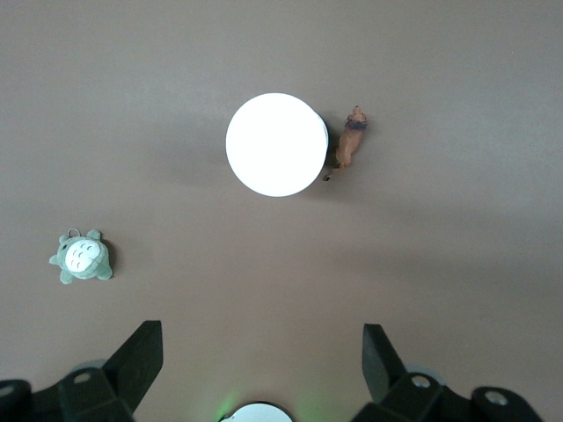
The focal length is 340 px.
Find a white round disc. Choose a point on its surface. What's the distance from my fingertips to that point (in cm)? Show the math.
Where the fingertips would meet: at (262, 343), depth: about 16.4 cm
White round disc: at (276, 135), depth: about 38.2 cm
Forward = object depth - fingertip depth = 38.2 - 16.4 = 21.8 cm
Right of the fingertips: about 0.2 cm
Down from the fingertips: about -15.1 cm
Straight-line distance = sqrt(forward^2 + right^2 + down^2) = sqrt(21.8^2 + 0.2^2 + (-15.1)^2) = 26.5 cm
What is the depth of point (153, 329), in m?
0.141
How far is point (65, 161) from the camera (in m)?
0.639
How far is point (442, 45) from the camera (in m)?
0.555
